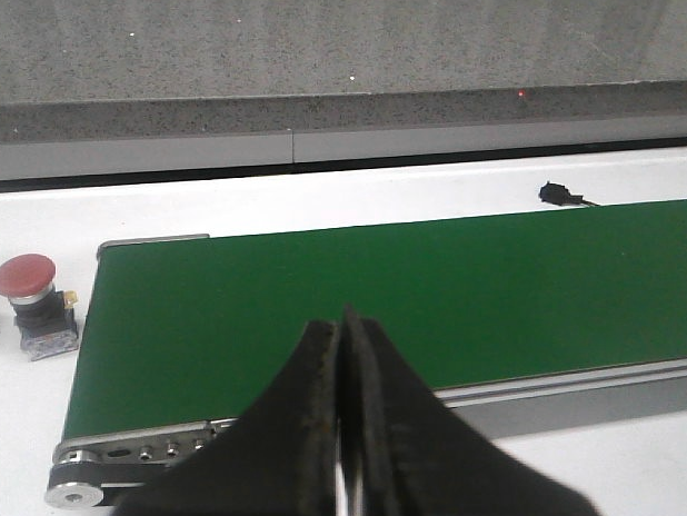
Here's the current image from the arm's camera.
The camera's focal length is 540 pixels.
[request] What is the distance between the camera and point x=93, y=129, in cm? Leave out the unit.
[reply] 51.4
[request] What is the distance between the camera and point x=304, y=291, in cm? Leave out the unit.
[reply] 37.9
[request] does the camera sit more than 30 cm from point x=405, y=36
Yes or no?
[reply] yes
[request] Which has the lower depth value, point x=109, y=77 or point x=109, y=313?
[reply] point x=109, y=313
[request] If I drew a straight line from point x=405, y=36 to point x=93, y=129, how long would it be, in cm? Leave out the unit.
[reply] 36.4
